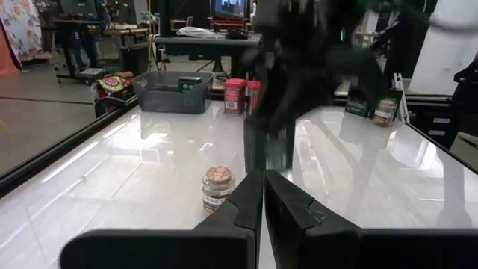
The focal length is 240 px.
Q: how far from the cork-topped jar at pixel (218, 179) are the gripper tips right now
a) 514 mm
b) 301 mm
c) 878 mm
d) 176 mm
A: d)
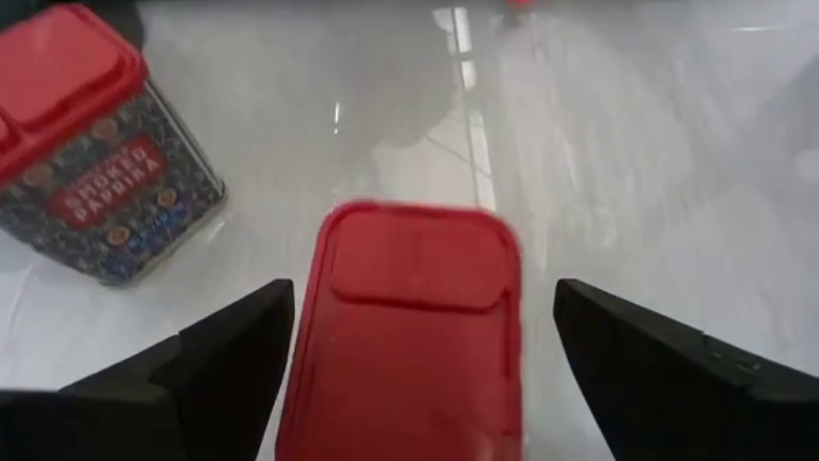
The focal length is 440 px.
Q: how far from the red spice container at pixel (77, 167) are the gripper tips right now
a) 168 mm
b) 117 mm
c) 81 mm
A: b)
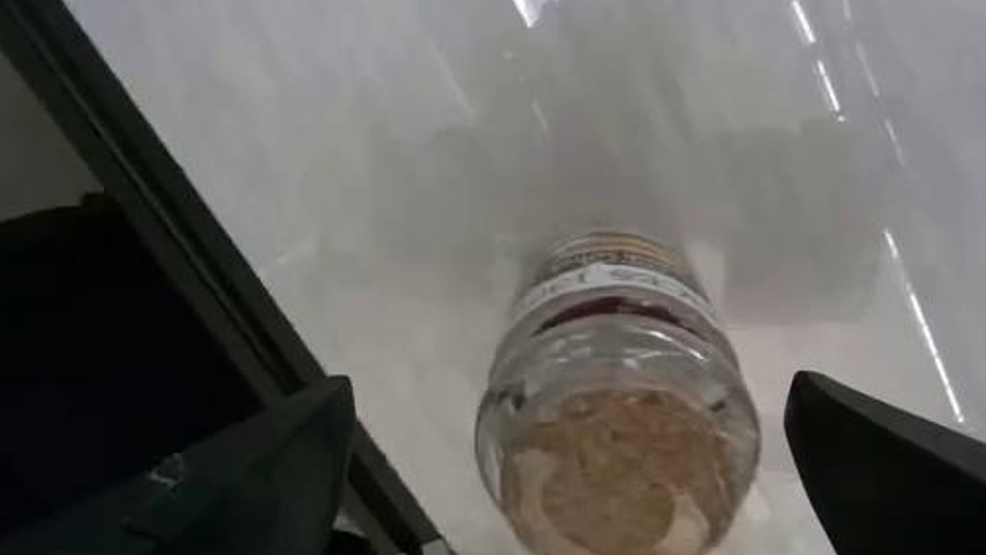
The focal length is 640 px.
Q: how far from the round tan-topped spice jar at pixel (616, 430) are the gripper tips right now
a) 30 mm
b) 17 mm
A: a)
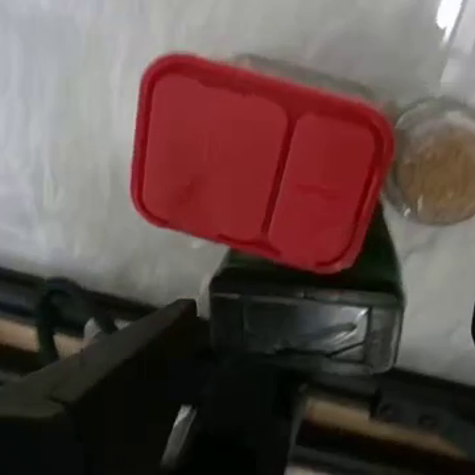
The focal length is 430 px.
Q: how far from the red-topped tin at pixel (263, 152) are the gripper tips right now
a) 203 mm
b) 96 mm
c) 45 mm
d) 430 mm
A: c)
